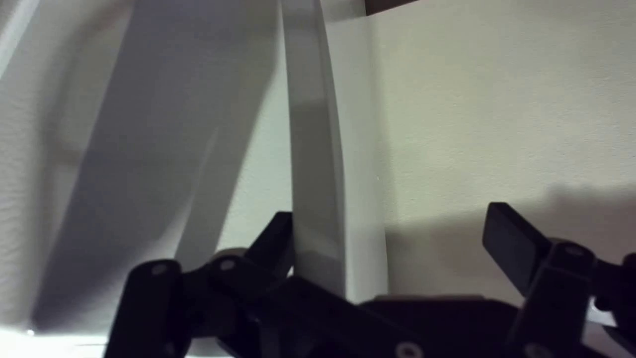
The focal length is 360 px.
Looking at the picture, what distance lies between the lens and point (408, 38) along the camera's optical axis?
3.690 ft

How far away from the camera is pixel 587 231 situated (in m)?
0.770

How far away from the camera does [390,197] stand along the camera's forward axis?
0.923 meters

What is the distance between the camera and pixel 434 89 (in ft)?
3.343

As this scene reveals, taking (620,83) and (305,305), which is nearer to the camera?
(305,305)

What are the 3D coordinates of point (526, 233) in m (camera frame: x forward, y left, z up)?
(0.132, -0.075, -0.020)

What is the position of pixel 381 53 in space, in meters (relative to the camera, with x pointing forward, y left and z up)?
(1.126, -0.189, 0.390)

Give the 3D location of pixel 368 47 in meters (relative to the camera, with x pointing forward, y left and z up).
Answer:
(1.152, -0.154, 0.416)

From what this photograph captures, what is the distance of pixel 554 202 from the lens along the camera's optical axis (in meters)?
0.811

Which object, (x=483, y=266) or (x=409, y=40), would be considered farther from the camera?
(x=409, y=40)

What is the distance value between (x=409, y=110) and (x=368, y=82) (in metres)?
0.145

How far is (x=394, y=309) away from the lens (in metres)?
0.096

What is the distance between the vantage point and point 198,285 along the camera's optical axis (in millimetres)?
99

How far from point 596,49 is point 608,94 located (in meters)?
0.139

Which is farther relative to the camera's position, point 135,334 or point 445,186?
point 445,186

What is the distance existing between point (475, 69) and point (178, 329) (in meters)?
1.087

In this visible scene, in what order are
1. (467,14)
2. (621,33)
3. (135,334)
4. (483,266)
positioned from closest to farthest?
(135,334) < (483,266) < (621,33) < (467,14)

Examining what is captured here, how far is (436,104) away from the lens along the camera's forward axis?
0.997 metres

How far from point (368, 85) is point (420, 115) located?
171mm

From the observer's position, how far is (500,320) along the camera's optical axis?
3.55 inches

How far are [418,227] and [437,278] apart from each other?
12.4 centimetres

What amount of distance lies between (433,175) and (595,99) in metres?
0.423

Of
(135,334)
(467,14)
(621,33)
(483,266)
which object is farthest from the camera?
(467,14)
